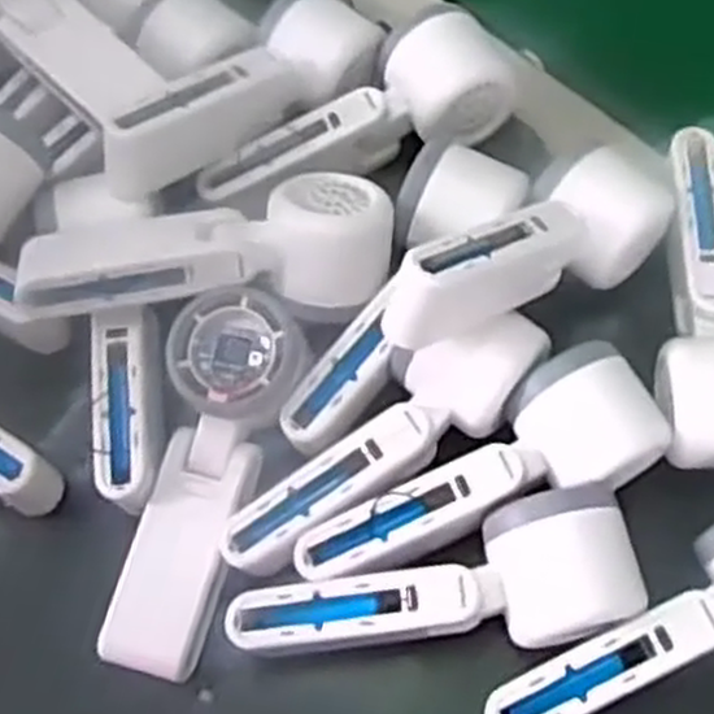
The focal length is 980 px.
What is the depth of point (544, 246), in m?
0.413
